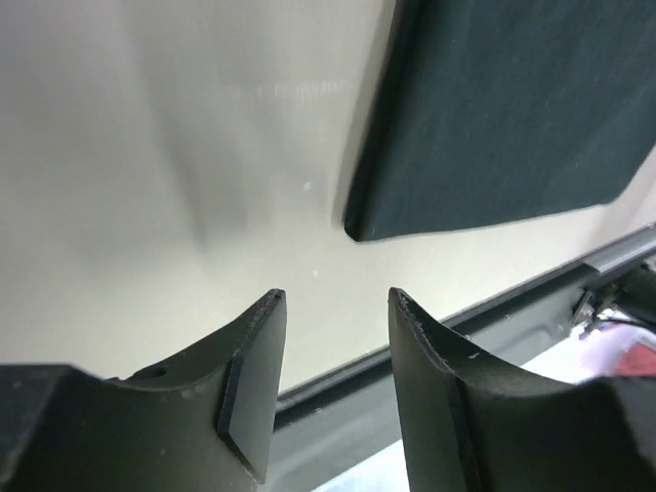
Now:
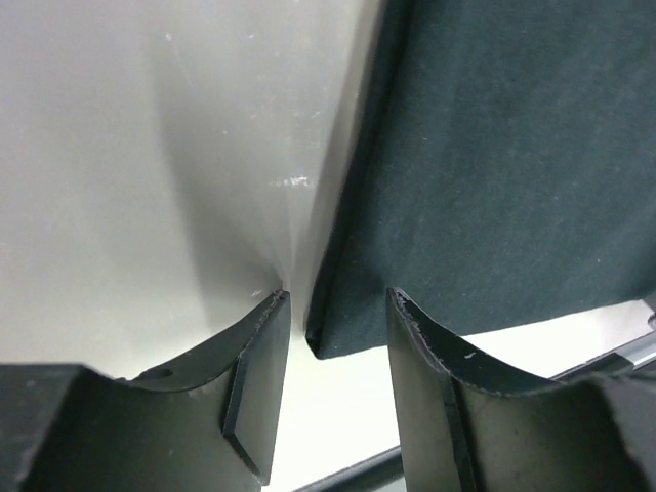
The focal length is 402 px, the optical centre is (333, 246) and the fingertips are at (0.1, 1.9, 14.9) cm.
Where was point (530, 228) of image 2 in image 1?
[525, 131]
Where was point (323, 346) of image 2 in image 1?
[361, 230]
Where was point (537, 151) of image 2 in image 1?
[535, 58]
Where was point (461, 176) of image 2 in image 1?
[474, 80]
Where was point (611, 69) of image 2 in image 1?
out of view
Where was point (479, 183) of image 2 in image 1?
[486, 89]
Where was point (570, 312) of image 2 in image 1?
[553, 212]
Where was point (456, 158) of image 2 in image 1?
[471, 62]
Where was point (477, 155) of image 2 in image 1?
[487, 62]
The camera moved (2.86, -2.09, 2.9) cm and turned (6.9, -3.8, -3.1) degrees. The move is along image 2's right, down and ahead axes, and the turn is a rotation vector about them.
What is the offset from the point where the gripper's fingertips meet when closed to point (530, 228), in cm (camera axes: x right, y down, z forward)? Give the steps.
Same point in image 1: (525, 131)
Lens distortion: small
Corrected for the turn = (525, 131) rotated by (-6.9, 3.8, 3.1) degrees = (558, 190)
Disparity in y = 190 − 228 = -38 px
Pixels from centre = 190 − 246 = -56 px
Depth = (focal length × move down − pixels from centre × move ahead) / disparity = (402 × (-2.09) − (-56) × 2.9) / (-38) = (-840.18 − (-162.4)) / (-38) = -677.78 / (-38) = 17.8 cm
Right of the camera = (x − centre x) × depth / focal length = (530 − 333) × 17.8 / 402 = 8.7 cm
Down from the camera = (y − centre y) × depth / focal length = (228 − 246) × 17.8 / 402 = -0.8 cm
From the fingertips = (right, down, depth) − fingertips = (8.7, -0.8, 17.8) − (0.1, 1.9, 14.9) = (8.6, -2.7, 2.9) cm
Would closing now pinch that exact spot? no
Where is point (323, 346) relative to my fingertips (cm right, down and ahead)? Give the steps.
Same point in image 1: (361, 230)
Lens distortion: small
Corrected for the turn = (361, 230) rotated by (-6.9, 3.8, 3.1) degrees = (388, 281)
Disparity in x = 388 − 323 = 65 px
Pixels from centre = 388 − 333 = 55 px
Depth = (focal length × move right − pixels from centre × move ahead) / disparity = (402 × 2.86 − 55 × 2.9) / 65 = (1149.72 − 159.5) / 65 = 990.22 / 65 = 15.2 cm
Right of the camera = (x − centre x) × depth / focal length = (323 − 333) × 15.2 / 402 = -0.4 cm
Down from the camera = (y − centre y) × depth / focal length = (346 − 246) × 15.2 / 402 = 3.8 cm
From the fingertips = (right, down, depth) − fingertips = (-0.4, 3.8, 15.2) − (0.1, 1.9, 14.9) = (-0.5, 1.9, 0.3) cm
Would closing now pinch that exact spot? maybe
